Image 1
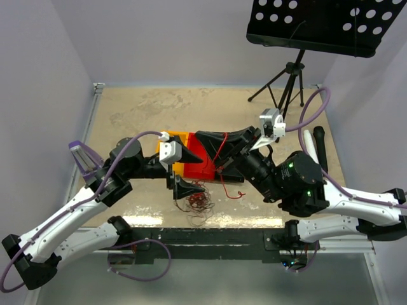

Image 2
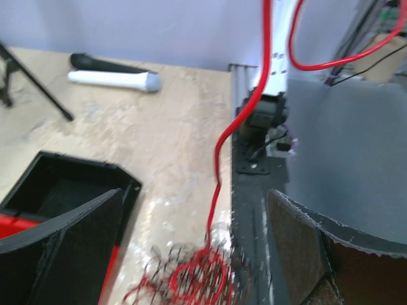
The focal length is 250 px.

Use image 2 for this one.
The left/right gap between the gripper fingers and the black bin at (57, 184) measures 27.8 cm left.
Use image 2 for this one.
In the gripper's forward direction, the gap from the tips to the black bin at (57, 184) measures 19.2 cm.
